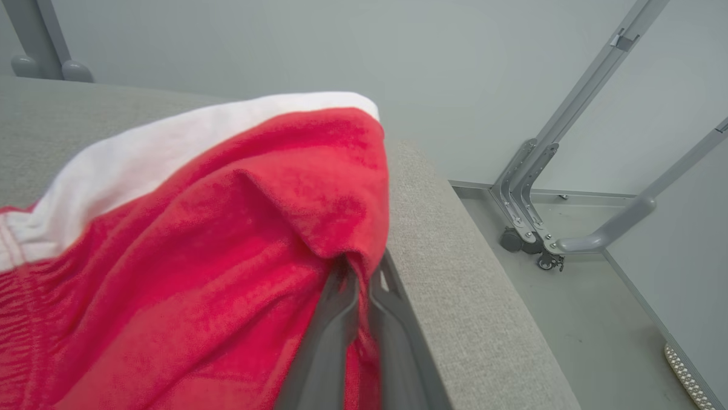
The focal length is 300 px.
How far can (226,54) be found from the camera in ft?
1.71

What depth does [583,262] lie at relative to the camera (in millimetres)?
834

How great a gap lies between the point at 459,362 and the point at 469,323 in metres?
0.03

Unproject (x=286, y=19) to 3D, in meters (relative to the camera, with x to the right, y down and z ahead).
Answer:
(-0.128, -0.303, 0.501)

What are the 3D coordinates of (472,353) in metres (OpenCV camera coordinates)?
(0.059, 0.082, 0.159)

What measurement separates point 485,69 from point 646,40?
1.141 feet

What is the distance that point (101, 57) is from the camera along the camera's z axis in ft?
1.58

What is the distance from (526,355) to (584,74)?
723 mm

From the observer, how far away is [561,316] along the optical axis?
0.67 metres

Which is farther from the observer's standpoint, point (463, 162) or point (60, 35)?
point (463, 162)

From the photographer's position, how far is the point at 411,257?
19.2 cm

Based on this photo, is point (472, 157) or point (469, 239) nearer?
point (469, 239)

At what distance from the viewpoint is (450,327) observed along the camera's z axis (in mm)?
165

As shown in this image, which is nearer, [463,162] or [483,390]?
[483,390]

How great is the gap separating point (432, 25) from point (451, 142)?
0.866 ft

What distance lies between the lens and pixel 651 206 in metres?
0.62

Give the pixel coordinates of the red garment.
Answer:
[213,257]

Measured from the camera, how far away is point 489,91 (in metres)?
0.66
